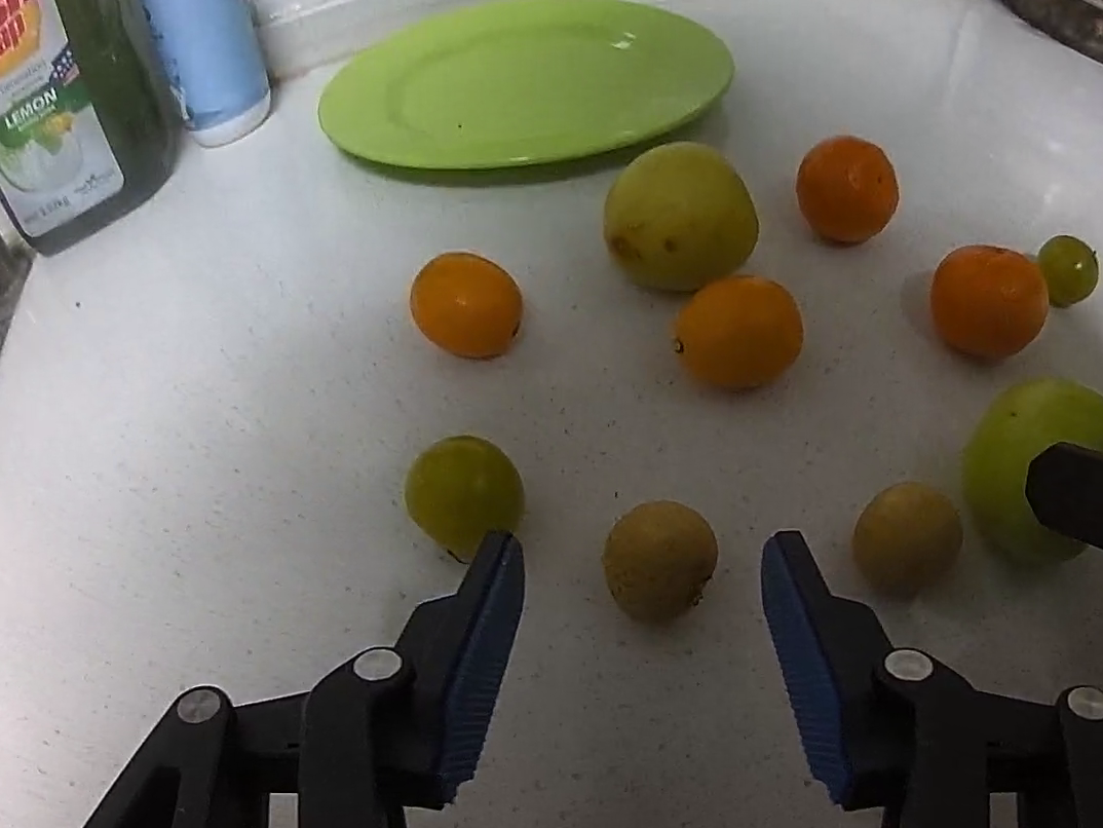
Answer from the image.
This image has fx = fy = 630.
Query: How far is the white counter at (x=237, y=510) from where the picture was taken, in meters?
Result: ~0.160 m
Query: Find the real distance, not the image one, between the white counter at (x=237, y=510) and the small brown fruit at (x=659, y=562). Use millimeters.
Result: ~128 mm
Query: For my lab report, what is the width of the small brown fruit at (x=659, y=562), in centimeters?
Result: ~2.5 cm
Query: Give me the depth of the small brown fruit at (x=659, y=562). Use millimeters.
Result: ~133 mm
